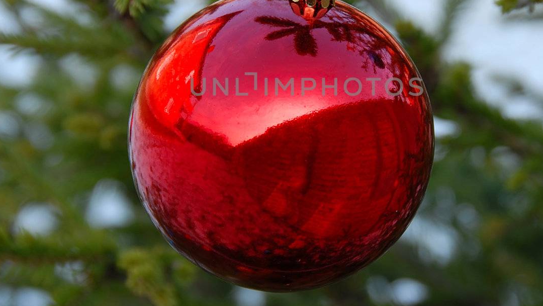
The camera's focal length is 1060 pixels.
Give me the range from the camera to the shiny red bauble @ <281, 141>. 262 mm
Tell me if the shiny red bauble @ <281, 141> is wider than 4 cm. Yes
